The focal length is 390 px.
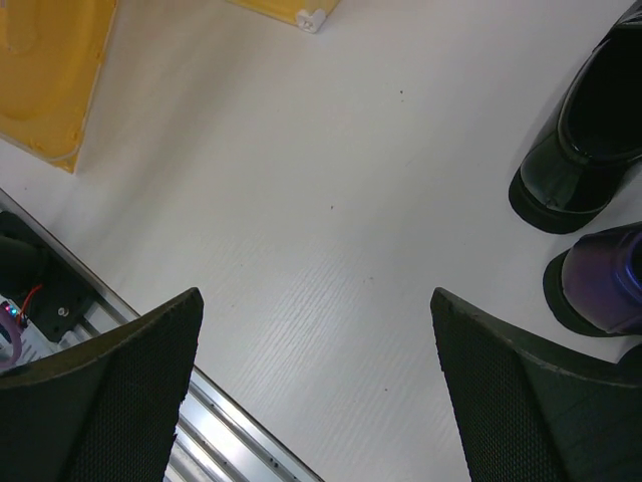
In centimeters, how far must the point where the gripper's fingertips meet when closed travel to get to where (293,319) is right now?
23.4

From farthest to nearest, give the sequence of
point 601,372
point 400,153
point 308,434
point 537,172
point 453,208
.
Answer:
point 400,153, point 453,208, point 308,434, point 537,172, point 601,372

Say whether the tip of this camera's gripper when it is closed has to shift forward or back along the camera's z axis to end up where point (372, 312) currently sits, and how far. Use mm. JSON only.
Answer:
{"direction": "forward", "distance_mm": 210}

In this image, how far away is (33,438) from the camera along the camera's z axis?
0.06m

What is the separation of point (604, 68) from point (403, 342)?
259mm

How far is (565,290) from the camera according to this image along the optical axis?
0.930 ft

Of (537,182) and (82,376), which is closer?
(82,376)

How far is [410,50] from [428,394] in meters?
0.35

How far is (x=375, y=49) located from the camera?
1.455ft

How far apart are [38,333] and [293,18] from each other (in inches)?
18.83

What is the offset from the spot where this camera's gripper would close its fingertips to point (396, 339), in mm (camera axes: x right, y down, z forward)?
(71, 66, 198)

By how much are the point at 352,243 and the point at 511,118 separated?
0.20 metres

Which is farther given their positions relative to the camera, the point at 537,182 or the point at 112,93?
the point at 112,93

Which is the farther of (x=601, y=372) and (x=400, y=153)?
(x=400, y=153)

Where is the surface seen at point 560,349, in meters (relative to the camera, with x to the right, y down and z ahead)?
(0.054, 0.024, 0.087)

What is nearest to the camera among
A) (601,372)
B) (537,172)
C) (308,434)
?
(601,372)

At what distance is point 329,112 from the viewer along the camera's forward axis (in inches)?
17.03

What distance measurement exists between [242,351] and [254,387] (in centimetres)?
3.5

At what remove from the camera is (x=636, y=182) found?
1.097ft

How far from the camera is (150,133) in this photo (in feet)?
1.61

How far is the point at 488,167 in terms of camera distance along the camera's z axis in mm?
370

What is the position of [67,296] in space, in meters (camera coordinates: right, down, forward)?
(-0.282, 0.061, 0.435)

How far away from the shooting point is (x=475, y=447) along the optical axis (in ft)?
0.35

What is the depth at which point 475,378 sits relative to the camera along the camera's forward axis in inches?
4.14

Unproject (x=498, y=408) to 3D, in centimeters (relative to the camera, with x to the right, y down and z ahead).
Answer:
(4.2, 3.9, 9.2)

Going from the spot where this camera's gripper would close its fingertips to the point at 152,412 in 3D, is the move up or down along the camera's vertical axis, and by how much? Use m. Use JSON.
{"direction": "down", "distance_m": 0.025}

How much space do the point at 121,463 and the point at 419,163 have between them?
357 millimetres
